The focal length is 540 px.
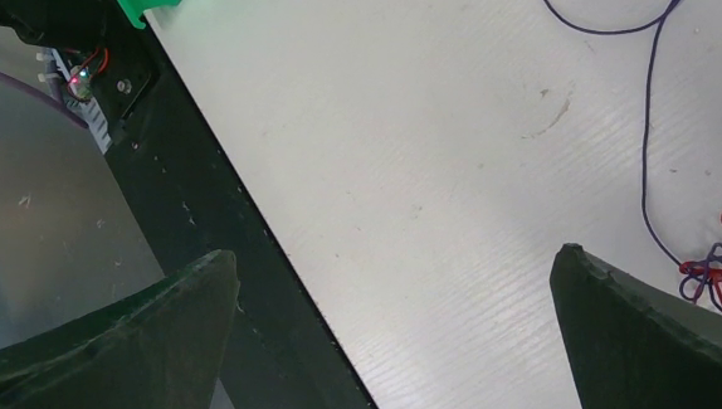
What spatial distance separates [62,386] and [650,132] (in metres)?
0.304

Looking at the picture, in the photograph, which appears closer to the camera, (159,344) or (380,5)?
(159,344)

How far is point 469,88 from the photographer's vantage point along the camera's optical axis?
34.8cm

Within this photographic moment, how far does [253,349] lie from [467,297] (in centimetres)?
20.4

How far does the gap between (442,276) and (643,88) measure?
17.2 centimetres

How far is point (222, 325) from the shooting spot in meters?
0.139

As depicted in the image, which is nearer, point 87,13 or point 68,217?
point 87,13

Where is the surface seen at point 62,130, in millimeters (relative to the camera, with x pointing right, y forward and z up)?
(-319, 601, 80)

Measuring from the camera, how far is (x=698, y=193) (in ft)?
0.926

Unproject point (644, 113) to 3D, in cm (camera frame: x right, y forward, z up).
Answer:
(16.0, 29.4, 5.1)

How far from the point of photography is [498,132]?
340 mm

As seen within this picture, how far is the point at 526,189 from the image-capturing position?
1.094 ft

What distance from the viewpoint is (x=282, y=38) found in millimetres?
429

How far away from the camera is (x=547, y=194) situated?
1.072 ft

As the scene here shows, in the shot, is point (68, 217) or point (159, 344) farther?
point (68, 217)

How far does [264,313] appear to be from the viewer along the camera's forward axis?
1.508ft

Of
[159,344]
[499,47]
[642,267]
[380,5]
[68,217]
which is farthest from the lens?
[68,217]

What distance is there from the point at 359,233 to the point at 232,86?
0.559 feet

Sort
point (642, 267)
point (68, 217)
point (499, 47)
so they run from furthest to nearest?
point (68, 217) → point (499, 47) → point (642, 267)

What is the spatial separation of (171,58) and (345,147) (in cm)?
20.5

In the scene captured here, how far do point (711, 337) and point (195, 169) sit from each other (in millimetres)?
460

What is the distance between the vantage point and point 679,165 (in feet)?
0.939

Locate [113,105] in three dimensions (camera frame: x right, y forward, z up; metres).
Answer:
(-0.238, 0.538, 0.096)
